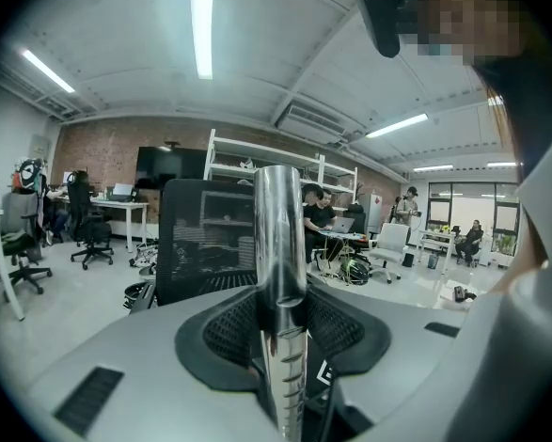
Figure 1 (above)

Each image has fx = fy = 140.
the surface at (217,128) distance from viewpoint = 2.60 m.
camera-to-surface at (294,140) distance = 3.24 m.
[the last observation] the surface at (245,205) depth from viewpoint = 0.55 m.
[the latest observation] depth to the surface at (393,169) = 4.61 m.
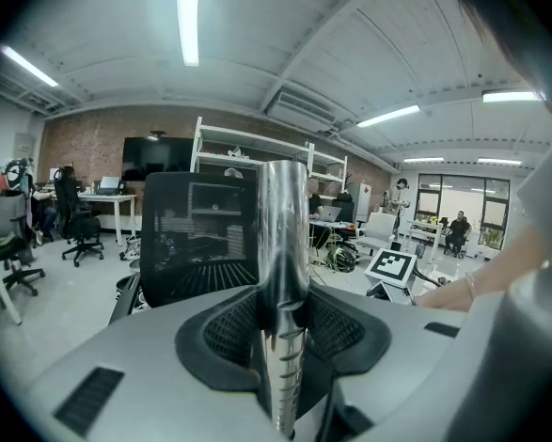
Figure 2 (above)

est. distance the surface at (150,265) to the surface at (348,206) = 3.38 m.
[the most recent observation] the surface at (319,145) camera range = 3.56 m.
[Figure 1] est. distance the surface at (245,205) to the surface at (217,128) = 3.01 m.
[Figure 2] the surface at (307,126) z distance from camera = 3.01 m.
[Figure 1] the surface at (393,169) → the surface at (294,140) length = 4.52 m.
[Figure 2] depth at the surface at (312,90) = 2.08 m.
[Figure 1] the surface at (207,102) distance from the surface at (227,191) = 3.27 m.
